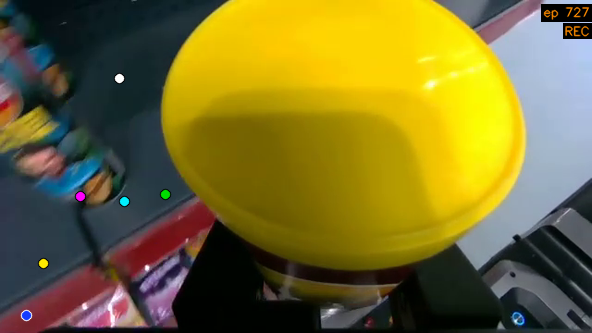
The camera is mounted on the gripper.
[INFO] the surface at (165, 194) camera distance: 0.320 m.
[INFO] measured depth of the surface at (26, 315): 0.260 m.
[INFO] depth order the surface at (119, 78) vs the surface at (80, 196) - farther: The surface at (119, 78).
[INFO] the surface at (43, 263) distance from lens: 0.279 m.
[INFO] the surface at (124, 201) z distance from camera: 0.315 m.
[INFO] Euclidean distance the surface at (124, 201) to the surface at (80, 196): 0.045 m.
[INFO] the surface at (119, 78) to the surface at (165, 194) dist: 0.194 m.
